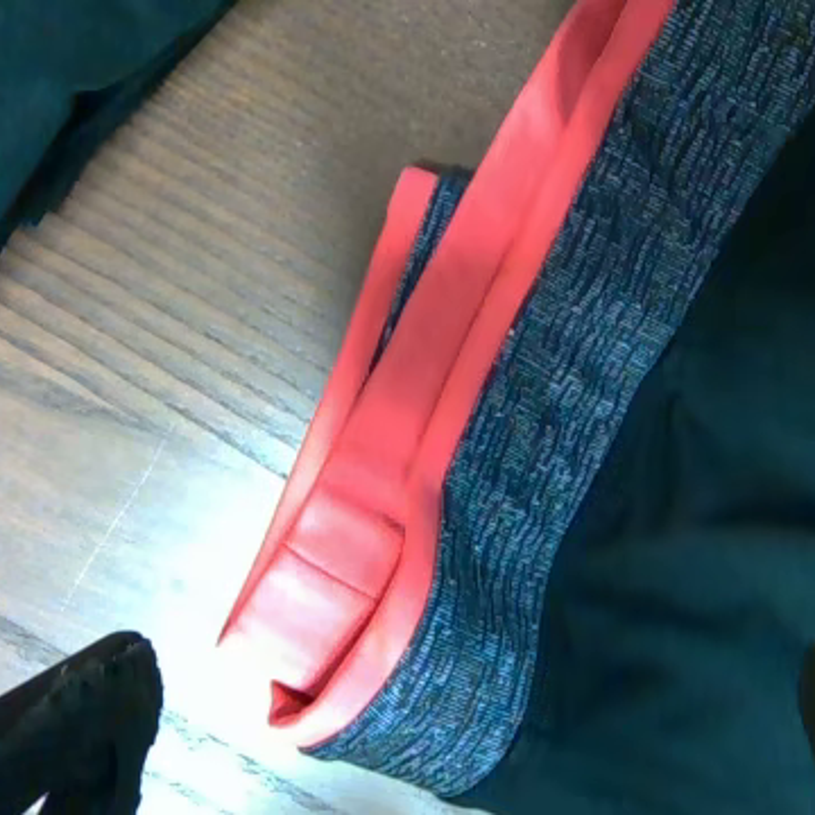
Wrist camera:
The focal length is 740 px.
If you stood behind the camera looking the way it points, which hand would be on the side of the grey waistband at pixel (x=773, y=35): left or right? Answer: right
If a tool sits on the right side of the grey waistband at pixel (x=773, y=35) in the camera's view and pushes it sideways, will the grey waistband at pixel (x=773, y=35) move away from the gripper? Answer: no
